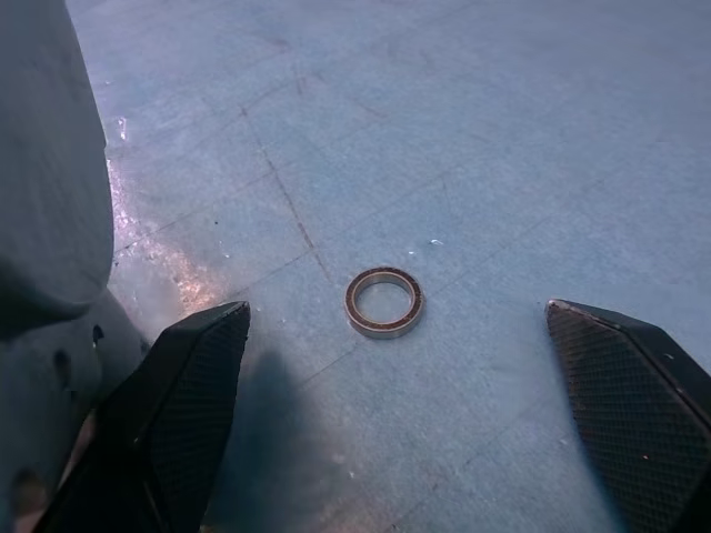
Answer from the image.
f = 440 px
The spot at (123, 282) has a depth from the camera of 129 millimeters.
Looking through the camera, the spot at (157, 158) is about 166 millimeters away.
Judging by eye, the spot at (596, 161) is 150 millimeters from the camera.
